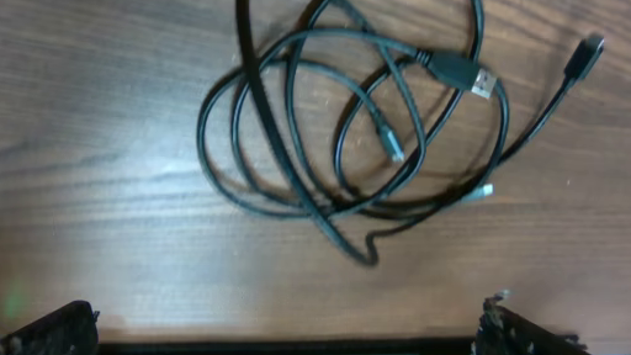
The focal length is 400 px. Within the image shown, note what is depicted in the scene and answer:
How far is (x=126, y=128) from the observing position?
221 mm

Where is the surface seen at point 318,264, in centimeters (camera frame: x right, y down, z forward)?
(0.2, 7.2, 33.4)

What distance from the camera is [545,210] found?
0.356m

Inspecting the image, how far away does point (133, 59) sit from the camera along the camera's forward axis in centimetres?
20.0

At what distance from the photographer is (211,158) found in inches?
9.70

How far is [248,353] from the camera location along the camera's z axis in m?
0.376

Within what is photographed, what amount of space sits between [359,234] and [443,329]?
0.687ft

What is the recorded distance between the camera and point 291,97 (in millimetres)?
224

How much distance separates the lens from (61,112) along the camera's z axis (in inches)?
8.14

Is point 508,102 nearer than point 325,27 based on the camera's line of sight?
No

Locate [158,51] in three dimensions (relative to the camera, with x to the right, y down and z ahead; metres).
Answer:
(-0.080, -0.065, 0.200)

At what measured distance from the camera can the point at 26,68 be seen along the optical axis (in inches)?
7.44

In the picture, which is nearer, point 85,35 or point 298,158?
point 85,35

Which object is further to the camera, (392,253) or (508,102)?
(392,253)

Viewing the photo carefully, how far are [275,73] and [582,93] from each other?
0.212 meters

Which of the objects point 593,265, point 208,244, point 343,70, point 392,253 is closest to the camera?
point 343,70

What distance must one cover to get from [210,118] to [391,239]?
0.183 meters

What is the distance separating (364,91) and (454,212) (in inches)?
6.00

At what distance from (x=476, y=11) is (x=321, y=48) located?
86 mm

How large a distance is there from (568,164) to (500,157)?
0.067m

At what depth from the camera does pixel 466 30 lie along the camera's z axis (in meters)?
0.233

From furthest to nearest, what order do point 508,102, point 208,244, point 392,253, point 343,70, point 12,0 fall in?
point 392,253, point 208,244, point 508,102, point 343,70, point 12,0

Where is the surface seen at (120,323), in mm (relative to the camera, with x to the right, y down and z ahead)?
(-165, 124, 326)
